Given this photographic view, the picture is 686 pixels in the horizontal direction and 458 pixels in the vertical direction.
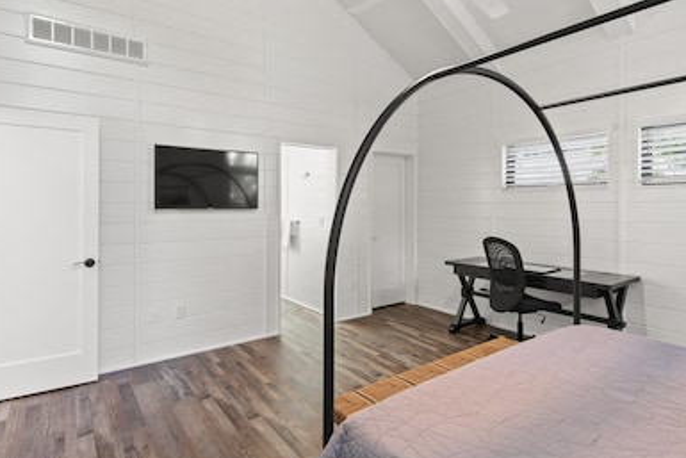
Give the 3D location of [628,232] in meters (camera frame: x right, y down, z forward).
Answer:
(2.43, 0.01, 3.56)

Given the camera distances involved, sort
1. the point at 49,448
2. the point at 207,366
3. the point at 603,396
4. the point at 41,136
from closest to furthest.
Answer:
the point at 603,396 → the point at 49,448 → the point at 41,136 → the point at 207,366

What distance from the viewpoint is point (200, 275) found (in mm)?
3561

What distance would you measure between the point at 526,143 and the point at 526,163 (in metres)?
0.21

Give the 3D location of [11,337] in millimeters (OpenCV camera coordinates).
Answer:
(-2297, 741, 2610)

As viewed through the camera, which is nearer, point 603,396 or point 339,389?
point 603,396

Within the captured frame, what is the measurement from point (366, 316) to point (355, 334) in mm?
680

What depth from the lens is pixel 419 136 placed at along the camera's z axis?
17.3 ft

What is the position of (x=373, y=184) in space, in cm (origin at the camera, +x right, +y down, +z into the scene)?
(36, -59, 507)

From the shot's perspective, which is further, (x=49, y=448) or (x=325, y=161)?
(x=325, y=161)

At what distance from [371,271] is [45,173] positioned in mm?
3576

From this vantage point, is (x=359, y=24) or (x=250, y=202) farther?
(x=359, y=24)

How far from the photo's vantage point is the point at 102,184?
3004mm

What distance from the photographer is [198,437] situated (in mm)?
2286

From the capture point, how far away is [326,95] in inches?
172

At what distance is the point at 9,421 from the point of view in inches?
93.1

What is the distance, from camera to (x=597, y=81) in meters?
3.67

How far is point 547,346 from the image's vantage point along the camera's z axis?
184 cm

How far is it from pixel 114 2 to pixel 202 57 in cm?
77

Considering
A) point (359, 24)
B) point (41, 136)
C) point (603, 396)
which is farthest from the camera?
point (359, 24)

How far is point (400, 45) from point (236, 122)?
7.62ft

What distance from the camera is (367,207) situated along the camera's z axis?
4896 millimetres

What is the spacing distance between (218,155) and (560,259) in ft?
11.3
